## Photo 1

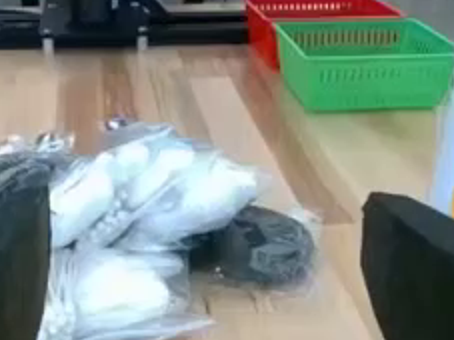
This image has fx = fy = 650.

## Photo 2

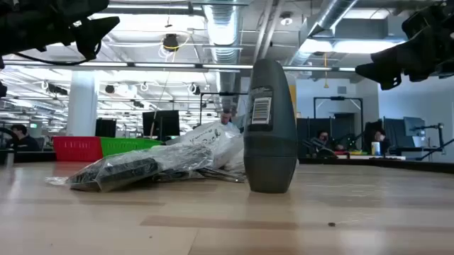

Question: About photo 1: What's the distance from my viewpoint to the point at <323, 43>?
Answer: 67.7 cm

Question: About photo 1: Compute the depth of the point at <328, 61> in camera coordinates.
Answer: 57.2 cm

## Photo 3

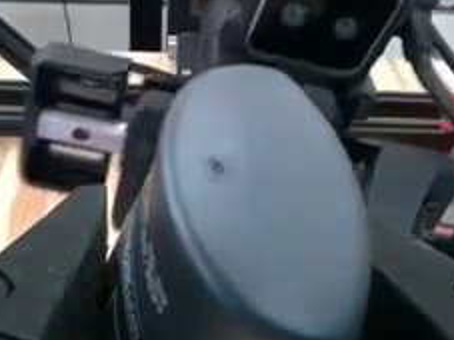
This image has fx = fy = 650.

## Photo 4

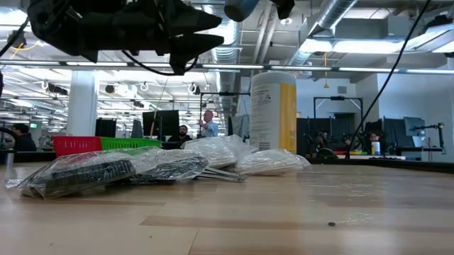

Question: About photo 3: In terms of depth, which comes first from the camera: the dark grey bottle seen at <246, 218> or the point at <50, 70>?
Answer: the dark grey bottle seen at <246, 218>

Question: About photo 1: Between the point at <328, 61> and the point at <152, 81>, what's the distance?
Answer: 18.4 cm

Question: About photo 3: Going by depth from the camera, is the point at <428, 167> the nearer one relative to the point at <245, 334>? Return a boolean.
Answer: false

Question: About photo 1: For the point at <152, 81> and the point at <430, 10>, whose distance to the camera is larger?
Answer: the point at <430, 10>

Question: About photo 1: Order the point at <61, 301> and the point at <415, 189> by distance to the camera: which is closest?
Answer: the point at <61, 301>

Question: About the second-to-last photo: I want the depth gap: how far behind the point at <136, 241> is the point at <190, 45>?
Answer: 64.4 cm

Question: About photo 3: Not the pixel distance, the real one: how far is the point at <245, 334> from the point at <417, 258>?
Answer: 2.7 cm

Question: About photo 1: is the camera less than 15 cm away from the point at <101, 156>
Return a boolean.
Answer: false

